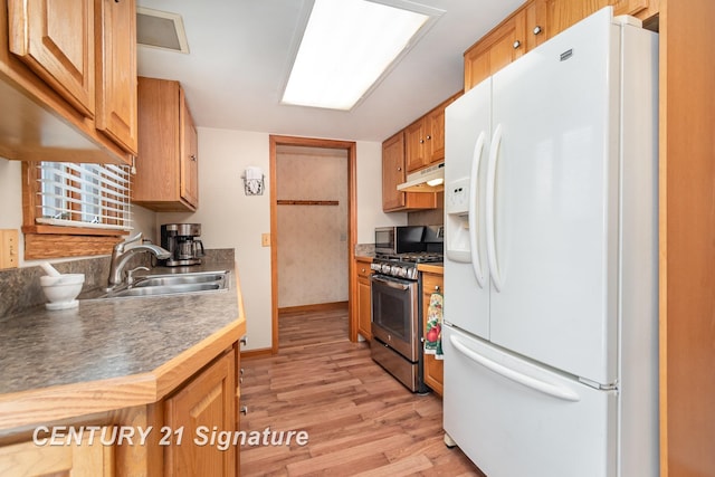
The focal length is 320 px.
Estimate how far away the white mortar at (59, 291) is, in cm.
103.0
